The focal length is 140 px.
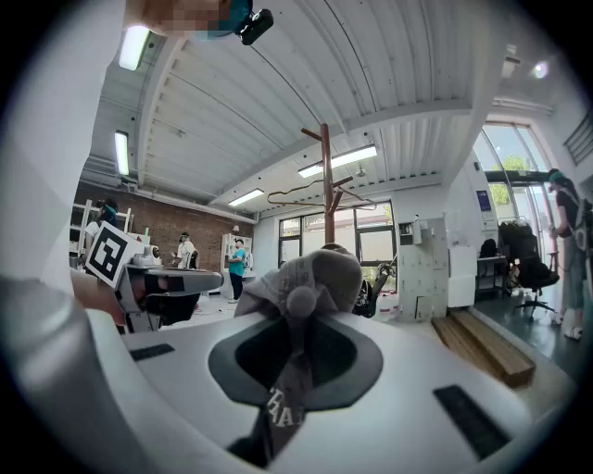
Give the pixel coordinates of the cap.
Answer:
(301,286)

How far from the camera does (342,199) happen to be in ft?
10.466

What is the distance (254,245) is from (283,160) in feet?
10.536

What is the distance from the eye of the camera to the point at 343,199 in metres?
3.182

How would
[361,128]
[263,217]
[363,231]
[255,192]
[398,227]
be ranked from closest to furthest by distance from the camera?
[361,128]
[398,227]
[255,192]
[363,231]
[263,217]

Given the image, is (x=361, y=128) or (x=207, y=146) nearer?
(x=361, y=128)

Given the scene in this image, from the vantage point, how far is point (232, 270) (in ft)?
10.527

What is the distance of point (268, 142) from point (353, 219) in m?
2.452

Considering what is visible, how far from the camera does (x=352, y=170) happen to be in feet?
7.933

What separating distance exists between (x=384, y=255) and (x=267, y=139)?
3.062 m

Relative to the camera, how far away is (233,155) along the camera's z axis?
205.2 centimetres

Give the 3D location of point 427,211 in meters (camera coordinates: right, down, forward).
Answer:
(2.505, -0.480, 2.109)

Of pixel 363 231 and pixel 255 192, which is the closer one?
pixel 255 192

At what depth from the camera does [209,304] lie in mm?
2736

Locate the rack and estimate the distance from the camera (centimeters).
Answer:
[326, 189], 47.3 centimeters

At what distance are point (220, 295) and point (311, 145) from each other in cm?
417.7

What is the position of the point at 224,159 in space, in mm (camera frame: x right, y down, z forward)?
(-1286, -1350, 2118)

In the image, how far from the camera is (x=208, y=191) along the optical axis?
3116 mm

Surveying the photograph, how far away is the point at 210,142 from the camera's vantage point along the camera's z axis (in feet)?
5.510
